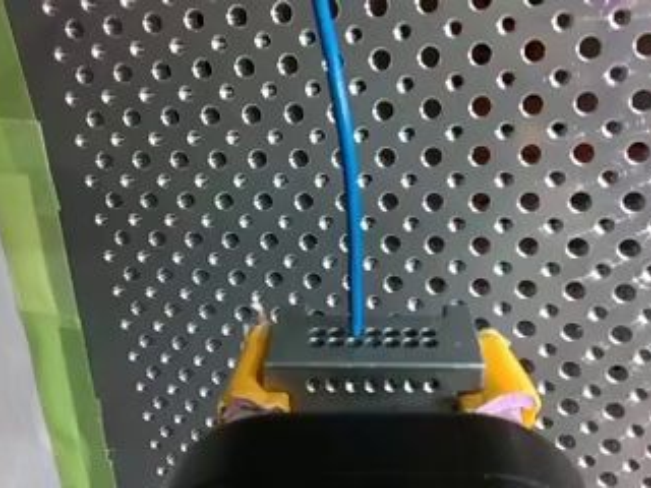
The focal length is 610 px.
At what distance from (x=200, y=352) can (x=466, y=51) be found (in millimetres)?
206

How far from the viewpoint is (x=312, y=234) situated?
290 millimetres

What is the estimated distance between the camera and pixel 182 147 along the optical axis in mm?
293

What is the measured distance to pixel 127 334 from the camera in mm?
346

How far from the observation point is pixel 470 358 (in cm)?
12.2

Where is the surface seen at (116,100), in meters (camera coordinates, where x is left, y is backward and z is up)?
(0.096, -0.295, 0.066)

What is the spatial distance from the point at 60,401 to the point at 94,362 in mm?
45

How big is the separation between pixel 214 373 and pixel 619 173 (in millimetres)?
226

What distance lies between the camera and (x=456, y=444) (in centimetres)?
8.2

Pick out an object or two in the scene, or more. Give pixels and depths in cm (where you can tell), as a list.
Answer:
- perforated metal table (590, 204): 24.8 cm
- thin blue cable (348, 153)

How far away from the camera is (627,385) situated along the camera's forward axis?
0.888 feet

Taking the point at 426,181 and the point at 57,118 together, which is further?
the point at 57,118

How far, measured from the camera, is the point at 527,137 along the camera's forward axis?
245 millimetres

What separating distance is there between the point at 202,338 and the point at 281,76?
14.6cm

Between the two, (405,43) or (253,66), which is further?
(253,66)

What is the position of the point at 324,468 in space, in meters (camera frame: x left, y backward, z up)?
(0.000, -0.079, -0.029)

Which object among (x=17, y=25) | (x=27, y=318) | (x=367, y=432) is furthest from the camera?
(x=27, y=318)

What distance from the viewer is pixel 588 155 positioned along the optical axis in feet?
0.799
